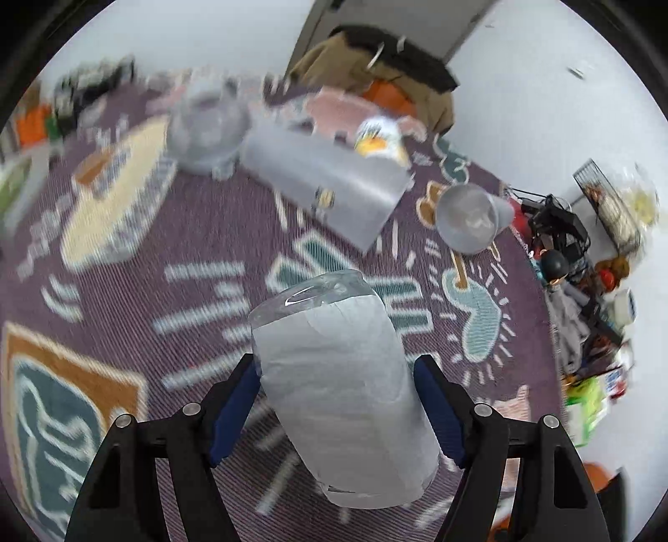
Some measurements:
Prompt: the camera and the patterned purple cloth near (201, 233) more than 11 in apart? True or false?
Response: false

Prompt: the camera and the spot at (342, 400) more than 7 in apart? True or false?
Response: false

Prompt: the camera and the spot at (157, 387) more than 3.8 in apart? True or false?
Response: true

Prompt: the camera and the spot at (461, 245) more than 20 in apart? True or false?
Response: false

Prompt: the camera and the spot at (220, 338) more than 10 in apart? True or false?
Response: false

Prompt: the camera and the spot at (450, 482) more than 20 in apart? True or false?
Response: false

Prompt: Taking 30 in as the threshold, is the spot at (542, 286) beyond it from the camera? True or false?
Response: false

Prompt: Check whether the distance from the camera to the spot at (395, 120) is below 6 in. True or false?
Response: false

